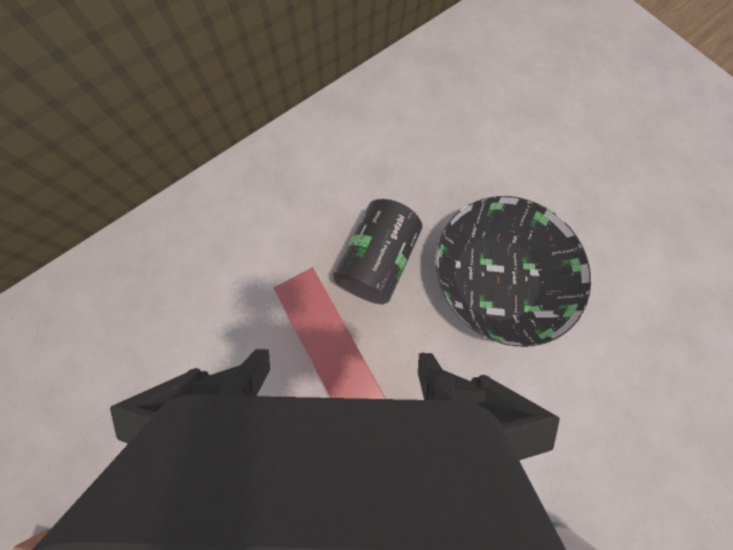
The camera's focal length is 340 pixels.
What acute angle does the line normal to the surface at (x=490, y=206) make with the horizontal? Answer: 31°
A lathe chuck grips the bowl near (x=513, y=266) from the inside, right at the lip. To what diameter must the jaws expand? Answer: 18.3cm
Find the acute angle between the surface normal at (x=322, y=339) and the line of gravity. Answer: 0°
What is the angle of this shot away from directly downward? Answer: 15°
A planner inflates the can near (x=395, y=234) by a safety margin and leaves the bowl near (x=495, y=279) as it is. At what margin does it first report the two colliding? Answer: 2.5cm
